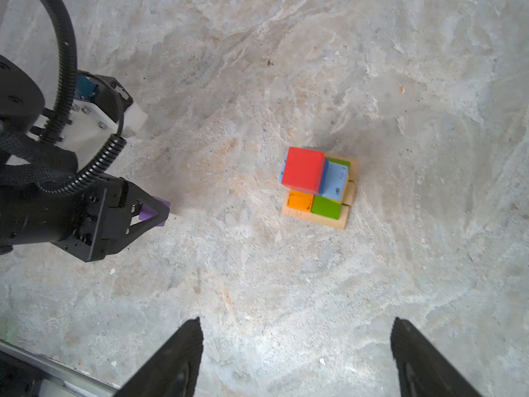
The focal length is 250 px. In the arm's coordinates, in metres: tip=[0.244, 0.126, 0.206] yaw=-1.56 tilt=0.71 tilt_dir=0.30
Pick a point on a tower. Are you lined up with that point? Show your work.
Tower: pixel (314, 189)
Where the gripper would land if it went straight down: (334, 278)
Error right in the picture: about -0.005 m
Error up in the picture: about 0.074 m
Picture right, in the arm's axes = (cos(yaw), sin(yaw)) = (cos(-1.56), sin(-1.56)) = (0.011, -1.000)
Picture up, in the arm's axes = (-sin(yaw), cos(yaw)) = (1.000, 0.011)
Move = error right * picture right + error up * picture up = -0.005 * (0.011, -1.000) + 0.074 * (1.000, 0.011) = (0.074, 0.006) m
Goal = tip + move = (0.244, 0.126) + (0.074, 0.006) = (0.318, 0.132) m
Distance to move = sqrt(0.074^2 + 0.006^2) = 0.074 m
Lined up (within 0.02 m)? 0.074 >= 0.02, so no
